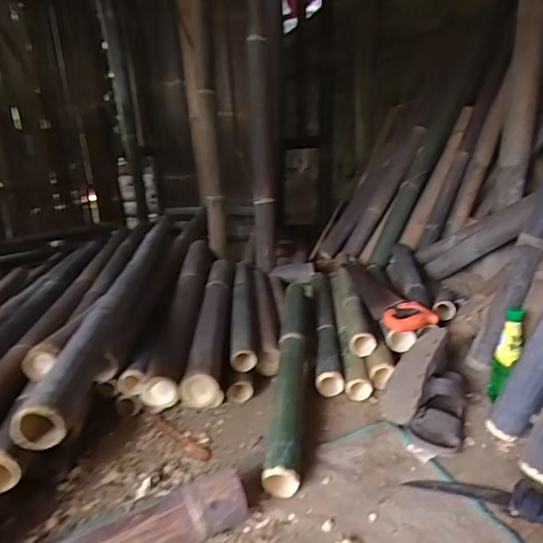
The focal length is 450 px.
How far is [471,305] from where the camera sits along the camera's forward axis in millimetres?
1143

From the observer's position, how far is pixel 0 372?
2.751ft

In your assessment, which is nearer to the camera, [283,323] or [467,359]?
[467,359]

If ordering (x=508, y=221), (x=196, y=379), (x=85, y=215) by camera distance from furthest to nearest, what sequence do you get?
1. (x=85, y=215)
2. (x=508, y=221)
3. (x=196, y=379)

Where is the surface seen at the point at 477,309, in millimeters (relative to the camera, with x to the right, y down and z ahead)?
(511, 95, 1116)

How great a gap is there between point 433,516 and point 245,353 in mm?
479

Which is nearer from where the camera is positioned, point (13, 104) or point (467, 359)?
point (467, 359)

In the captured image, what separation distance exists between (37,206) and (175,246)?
3.151 feet

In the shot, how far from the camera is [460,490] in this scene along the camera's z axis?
747 millimetres

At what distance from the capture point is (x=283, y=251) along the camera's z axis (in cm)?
187.6

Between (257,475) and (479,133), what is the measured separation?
4.413ft

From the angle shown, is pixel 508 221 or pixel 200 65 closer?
pixel 508 221

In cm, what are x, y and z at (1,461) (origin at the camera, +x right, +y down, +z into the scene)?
(-40.1, 28.2, 66.7)

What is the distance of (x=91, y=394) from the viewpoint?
926 mm

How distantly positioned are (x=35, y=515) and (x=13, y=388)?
0.760 feet

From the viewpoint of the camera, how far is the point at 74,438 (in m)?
0.859

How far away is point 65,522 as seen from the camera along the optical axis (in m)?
0.738

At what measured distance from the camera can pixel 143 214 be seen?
257.4 cm

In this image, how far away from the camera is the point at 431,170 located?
167.2 centimetres

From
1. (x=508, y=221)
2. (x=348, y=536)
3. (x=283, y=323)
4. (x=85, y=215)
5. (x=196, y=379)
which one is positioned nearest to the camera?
(x=348, y=536)

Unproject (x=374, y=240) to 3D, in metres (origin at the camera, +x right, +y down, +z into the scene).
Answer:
(0.383, -0.115, 1.671)

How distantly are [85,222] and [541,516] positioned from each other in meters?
2.170

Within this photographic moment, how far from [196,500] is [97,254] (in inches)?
46.81
